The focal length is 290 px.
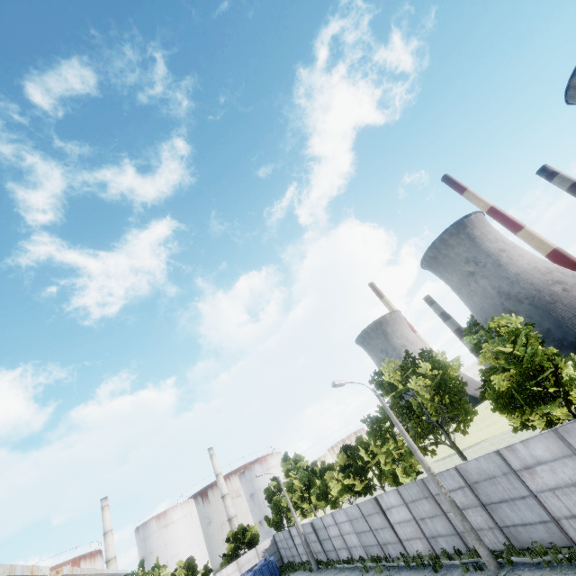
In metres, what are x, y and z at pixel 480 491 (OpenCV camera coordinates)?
(9.52, 10.10, 14.27)

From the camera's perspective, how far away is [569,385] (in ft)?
42.4

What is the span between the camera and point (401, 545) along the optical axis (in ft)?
64.3

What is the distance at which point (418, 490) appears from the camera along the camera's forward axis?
1759 centimetres

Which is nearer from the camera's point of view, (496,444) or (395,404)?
(395,404)

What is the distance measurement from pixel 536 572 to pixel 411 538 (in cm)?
931

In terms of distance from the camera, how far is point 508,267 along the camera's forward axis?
78562 mm

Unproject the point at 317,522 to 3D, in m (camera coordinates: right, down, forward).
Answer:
(3.05, 24.42, 30.00)

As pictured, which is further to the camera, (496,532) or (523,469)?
(496,532)

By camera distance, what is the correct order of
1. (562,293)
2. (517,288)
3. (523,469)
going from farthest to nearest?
(517,288) → (562,293) → (523,469)

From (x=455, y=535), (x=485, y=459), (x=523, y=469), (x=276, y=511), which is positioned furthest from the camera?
(x=276, y=511)

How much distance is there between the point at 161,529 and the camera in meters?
61.7

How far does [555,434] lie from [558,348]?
7440 centimetres

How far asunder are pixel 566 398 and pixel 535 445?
7.87ft

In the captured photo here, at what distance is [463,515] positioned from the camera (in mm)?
13906

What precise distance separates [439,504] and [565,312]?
7543cm

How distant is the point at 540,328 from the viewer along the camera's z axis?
2721 inches

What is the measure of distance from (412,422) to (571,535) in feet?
27.0

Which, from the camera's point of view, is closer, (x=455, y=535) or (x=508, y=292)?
(x=455, y=535)

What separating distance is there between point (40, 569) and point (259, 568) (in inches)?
1532

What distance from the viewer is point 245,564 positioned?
3988 centimetres

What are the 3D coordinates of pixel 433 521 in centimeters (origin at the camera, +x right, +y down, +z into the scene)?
(861, 1384, 1706)

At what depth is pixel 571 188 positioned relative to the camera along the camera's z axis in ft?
233
